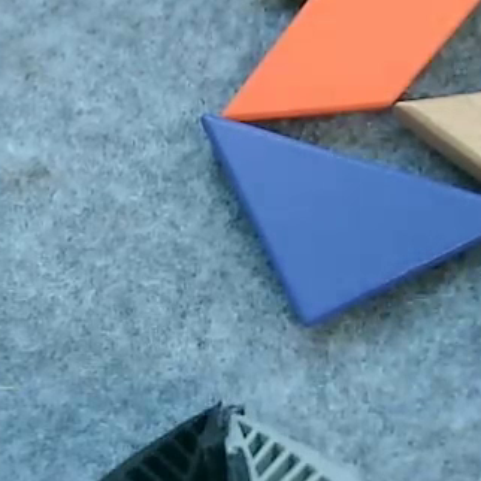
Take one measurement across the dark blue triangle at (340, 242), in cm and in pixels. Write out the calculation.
Actual span ≈ 3.1 cm
Endpoints: (317, 321), (365, 160)
Span in pixels = √((365 − 317)² + (321 − 160)²) = 168 px
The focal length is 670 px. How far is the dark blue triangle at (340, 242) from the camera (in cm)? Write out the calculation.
Distance from the camera = focal length × actual span / span in pixels = 670 × 3.1 / 168 = 12.4 cm
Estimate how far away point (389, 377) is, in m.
0.132
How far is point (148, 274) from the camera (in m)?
0.139
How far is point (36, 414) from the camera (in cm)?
13.9
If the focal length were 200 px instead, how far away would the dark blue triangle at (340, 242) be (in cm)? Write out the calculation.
Distance from the camera = focal length × actual span / span in pixels = 200 × 3.1 / 168 = 3.7 cm
